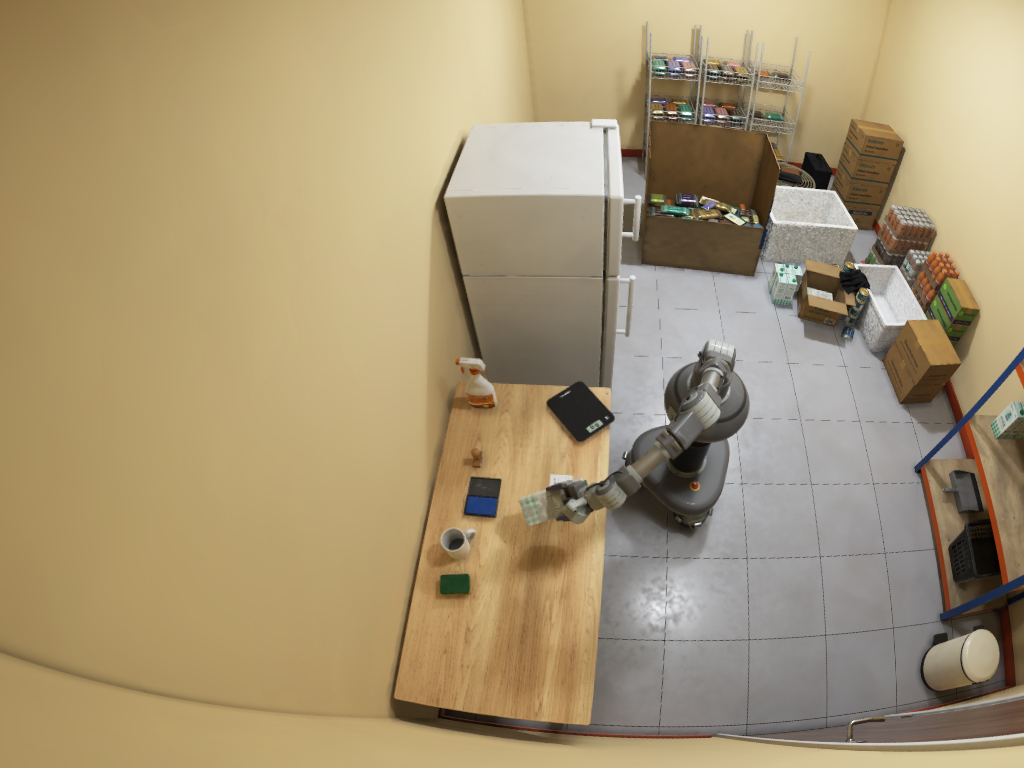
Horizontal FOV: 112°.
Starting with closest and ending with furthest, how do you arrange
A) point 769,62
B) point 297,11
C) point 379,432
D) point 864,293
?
1. point 297,11
2. point 379,432
3. point 864,293
4. point 769,62

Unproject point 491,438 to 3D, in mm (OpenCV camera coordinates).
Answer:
(-74, 198, 1894)

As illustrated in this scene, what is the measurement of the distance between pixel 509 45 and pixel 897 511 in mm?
3599

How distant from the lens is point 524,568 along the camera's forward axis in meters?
1.600

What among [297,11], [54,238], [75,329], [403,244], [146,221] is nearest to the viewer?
[54,238]

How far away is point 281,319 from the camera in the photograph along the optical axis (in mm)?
888

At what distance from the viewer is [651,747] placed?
1.312m

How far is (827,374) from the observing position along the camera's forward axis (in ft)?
9.115

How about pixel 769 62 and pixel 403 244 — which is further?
pixel 769 62

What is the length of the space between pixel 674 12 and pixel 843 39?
1.424 meters

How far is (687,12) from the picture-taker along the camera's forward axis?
3.119 meters

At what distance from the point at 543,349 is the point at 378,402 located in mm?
1072

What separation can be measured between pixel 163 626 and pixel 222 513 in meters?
0.212

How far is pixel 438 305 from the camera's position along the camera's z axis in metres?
1.836

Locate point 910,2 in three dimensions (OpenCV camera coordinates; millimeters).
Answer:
(2892, -2769, 2276)

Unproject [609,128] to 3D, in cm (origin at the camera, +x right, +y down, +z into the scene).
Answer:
(38.4, -100.6, 187.0)

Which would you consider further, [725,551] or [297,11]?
[725,551]

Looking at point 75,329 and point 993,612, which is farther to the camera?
point 993,612

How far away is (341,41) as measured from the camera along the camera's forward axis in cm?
95.8

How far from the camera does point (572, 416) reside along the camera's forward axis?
1.890 meters

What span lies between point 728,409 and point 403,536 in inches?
47.40

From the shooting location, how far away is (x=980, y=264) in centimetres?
217.7

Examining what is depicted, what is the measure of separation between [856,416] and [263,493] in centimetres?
300.5
